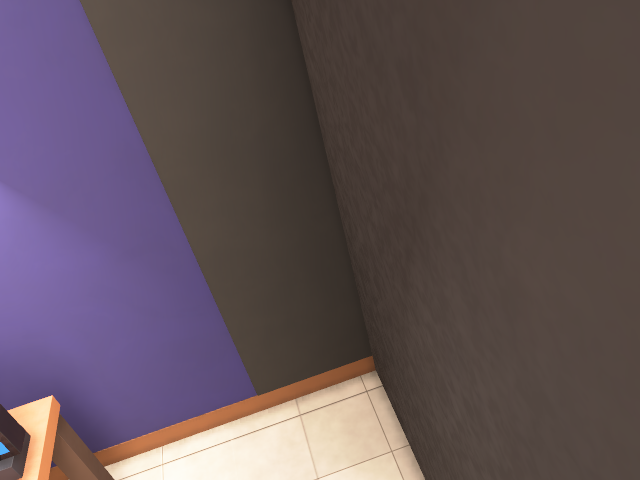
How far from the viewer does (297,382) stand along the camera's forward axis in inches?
88.95

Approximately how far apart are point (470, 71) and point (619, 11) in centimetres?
22.7

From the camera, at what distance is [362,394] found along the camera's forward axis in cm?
226.2

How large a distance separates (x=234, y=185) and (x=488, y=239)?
45.13 inches

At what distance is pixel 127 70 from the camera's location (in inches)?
56.22

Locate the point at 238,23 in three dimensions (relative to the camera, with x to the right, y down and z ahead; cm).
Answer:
(-21.3, -56.5, 143.3)

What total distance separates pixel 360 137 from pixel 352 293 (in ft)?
3.272

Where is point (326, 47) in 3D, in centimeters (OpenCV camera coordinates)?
(1.4, -42.0, 119.8)

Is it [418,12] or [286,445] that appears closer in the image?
[418,12]

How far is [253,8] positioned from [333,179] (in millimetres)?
559

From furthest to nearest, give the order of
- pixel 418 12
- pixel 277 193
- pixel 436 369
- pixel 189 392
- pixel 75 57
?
pixel 189 392, pixel 277 193, pixel 75 57, pixel 436 369, pixel 418 12

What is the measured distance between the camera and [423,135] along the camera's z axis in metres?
0.762

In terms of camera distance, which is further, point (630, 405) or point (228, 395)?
point (228, 395)

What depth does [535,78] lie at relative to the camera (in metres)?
0.448

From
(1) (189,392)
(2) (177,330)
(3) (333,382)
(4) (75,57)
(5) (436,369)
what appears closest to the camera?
(5) (436,369)

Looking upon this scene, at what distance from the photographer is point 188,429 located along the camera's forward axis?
2249 mm

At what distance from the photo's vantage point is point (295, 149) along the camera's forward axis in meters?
1.675

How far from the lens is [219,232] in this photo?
1.769m

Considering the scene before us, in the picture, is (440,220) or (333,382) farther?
(333,382)

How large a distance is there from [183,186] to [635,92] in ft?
4.726

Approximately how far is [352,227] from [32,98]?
36.90 inches

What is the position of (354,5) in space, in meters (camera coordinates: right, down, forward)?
(0.056, -0.378, 0.885)

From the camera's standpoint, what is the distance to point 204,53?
4.768ft
